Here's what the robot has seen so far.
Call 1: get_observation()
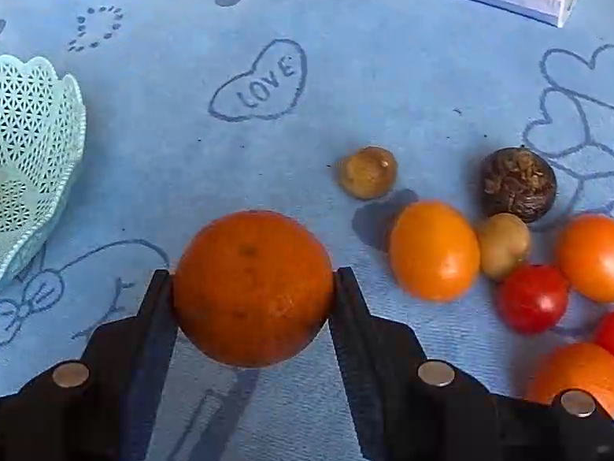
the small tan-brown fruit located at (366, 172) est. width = 3cm.
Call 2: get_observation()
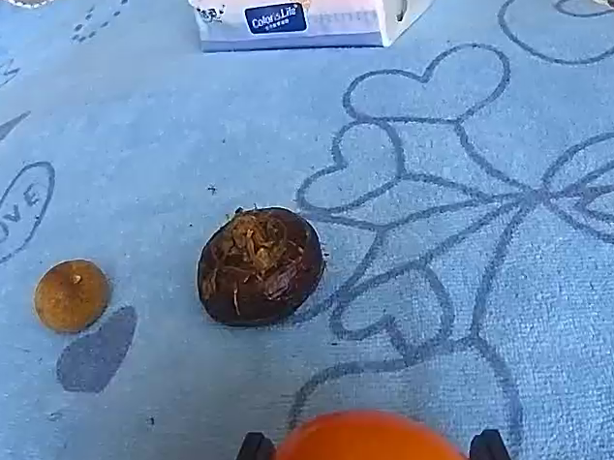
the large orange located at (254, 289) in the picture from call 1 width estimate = 4cm.
